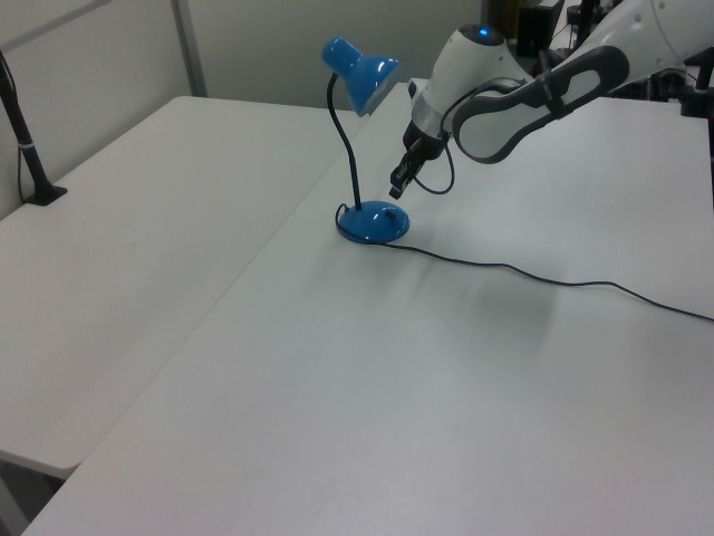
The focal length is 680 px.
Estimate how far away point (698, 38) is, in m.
0.838
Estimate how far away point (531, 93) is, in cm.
92.3
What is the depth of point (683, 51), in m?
0.859
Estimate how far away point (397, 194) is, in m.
1.263
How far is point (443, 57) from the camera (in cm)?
103.8
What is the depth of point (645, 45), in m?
0.862
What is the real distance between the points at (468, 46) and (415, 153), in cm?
21.3
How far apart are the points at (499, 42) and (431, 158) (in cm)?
22.6
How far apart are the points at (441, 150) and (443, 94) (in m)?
0.118
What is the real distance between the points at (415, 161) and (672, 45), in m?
0.443
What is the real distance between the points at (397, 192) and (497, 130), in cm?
32.3
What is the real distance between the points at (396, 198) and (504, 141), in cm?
33.7
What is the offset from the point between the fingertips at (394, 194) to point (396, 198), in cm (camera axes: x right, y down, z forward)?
0.4, 0.7, -0.8
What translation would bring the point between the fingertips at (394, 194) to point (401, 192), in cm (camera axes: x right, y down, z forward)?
1.1, -0.2, -2.1
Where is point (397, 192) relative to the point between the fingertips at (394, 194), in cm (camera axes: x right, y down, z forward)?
0.5, -0.1, -2.6
